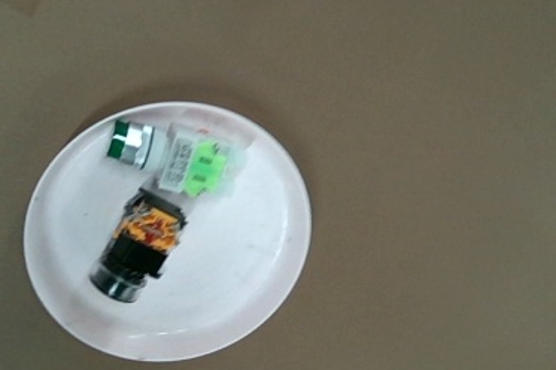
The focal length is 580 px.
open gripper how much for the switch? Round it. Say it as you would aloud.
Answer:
four centimetres
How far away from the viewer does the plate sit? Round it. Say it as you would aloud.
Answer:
forty-one centimetres
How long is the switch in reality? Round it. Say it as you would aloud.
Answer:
seven centimetres
